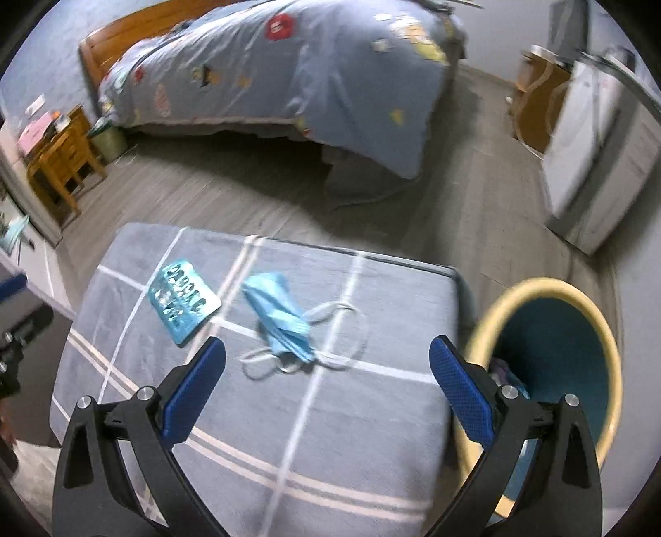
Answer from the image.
### Which one is farther, camera-wise: the blister pack at [182, 300] or the mask at [279, 316]?
the blister pack

### How long would a straight line from the blister pack at [182, 300] to the mask at [279, 316] be?
0.131m

### Relative to the camera, is point [535, 209] nearer than point [127, 268]? Answer yes or no.
no

### What is the depth value of point [470, 444]?
0.136m

